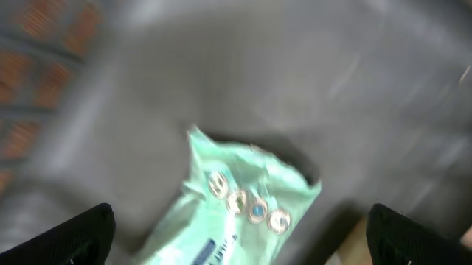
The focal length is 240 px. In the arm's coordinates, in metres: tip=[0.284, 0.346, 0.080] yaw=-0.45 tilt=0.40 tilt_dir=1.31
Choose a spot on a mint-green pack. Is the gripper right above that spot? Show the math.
Mint-green pack: at (243, 213)
Spot straight below the gripper: (240, 189)
Offset right in the picture ≈ 0.002 m
Offset up in the picture ≈ -0.013 m
Picture right, in the arm's axes = (cos(yaw), sin(yaw)) = (cos(-0.45), sin(-0.45)) = (0.900, -0.435)
Picture up, in the arm's axes = (-sin(yaw), cos(yaw)) = (0.435, 0.900)
Move = offset right × picture right + offset up × picture up = 0.002 × (0.900, -0.435) + (-0.013) × (0.435, 0.900) = (-0.004, -0.013) m
New position = tip + move = (0.284, 0.346) + (-0.004, -0.013) = (0.280, 0.333) m
Distance to move = √((-0.004)² + (-0.013)²) = 0.014 m
Lined up (within 0.02 m)? 0.014 < 0.02, so yes
